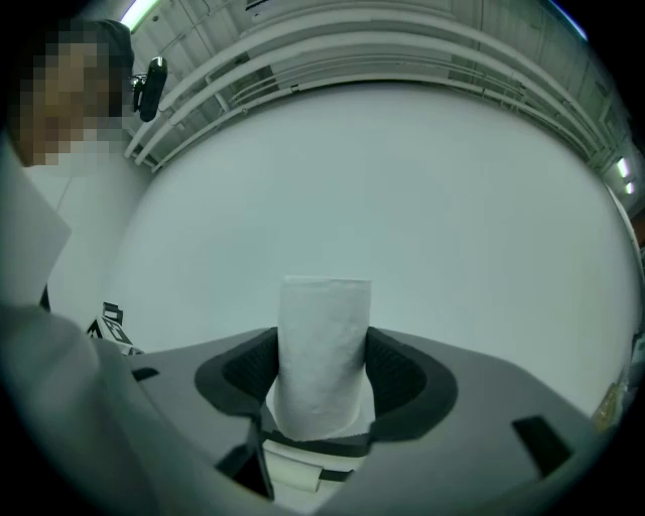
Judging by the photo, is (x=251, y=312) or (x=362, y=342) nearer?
(x=362, y=342)

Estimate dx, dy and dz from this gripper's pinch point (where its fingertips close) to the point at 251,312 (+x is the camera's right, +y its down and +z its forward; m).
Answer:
(-0.132, 0.059, 0.163)

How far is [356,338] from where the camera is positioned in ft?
0.269

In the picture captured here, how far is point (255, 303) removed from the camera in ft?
0.904

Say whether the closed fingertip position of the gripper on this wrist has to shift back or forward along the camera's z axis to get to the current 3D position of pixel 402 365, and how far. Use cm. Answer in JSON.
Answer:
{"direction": "back", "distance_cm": 5.4}

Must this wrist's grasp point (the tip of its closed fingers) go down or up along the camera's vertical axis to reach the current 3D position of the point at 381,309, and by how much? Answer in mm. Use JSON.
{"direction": "down", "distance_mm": 34}

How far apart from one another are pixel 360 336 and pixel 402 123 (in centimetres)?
71.3

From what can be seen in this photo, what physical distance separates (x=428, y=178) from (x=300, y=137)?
475mm

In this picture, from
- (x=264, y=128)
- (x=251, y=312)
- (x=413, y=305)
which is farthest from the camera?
(x=264, y=128)

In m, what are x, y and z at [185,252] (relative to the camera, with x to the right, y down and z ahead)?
(-0.439, -0.010, 0.391)

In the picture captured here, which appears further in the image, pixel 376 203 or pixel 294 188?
pixel 294 188

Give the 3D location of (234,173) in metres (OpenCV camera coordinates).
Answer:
(-0.343, -0.315, 0.498)

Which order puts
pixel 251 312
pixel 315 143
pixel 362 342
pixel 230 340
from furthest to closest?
pixel 315 143, pixel 251 312, pixel 362 342, pixel 230 340

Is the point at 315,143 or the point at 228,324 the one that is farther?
the point at 315,143

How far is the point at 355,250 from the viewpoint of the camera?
0.905 ft

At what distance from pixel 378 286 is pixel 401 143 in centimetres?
45.0

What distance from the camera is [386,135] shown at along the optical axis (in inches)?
16.15

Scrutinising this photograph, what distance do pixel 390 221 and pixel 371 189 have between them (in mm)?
94

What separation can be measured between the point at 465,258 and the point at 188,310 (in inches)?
24.80

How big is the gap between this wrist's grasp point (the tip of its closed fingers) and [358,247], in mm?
197

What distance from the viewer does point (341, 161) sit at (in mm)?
388

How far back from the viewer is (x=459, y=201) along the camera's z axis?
0.269m

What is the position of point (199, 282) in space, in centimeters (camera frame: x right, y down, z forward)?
(-32.3, 7.1, 33.0)

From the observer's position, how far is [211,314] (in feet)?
0.938

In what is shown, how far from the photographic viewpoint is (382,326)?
21.6 centimetres

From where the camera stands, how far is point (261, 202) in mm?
386

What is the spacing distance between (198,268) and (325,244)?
356mm
